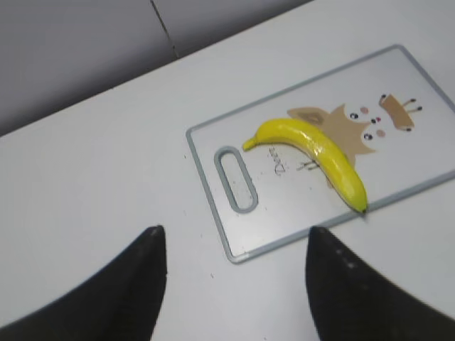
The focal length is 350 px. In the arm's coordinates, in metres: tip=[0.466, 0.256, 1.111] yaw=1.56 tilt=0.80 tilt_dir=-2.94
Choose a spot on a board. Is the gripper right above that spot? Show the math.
Board: at (234, 245)
Going straight down, the gripper lands at: (288, 294)
Gap right in the image ≈ -0.064 m
Gap up in the image ≈ 0.058 m
Image right, in the arm's axes = (cos(yaw), sin(yaw)) = (cos(1.56), sin(1.56)) = (0.011, 1.000)
Image up, in the arm's axes = (-sin(yaw), cos(yaw)) = (-1.000, 0.011)
Move = gap right * image right + gap up * image up = -0.064 * (0.011, 1.000) + 0.058 * (-1.000, 0.011) = (-0.059, -0.063) m
Goal = tip + move = (0.466, 0.256) + (-0.059, -0.063) = (0.407, 0.193) m
Distance to move = sqrt((-0.059)^2 + (-0.063)^2) = 0.086 m
Lined up (within 0.02 m)? 0.086 >= 0.02, so no
